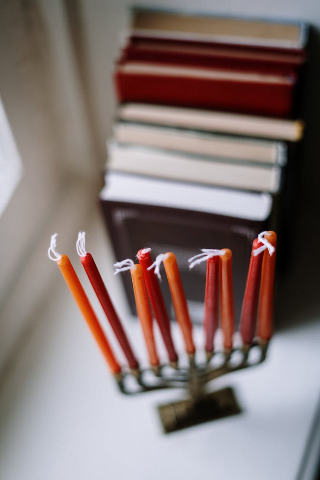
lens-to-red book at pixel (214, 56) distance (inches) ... 24
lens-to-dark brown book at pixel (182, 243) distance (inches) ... 24
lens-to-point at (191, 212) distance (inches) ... 22
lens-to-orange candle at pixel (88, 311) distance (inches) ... 19
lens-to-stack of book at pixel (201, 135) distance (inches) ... 24
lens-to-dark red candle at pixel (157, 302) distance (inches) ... 19
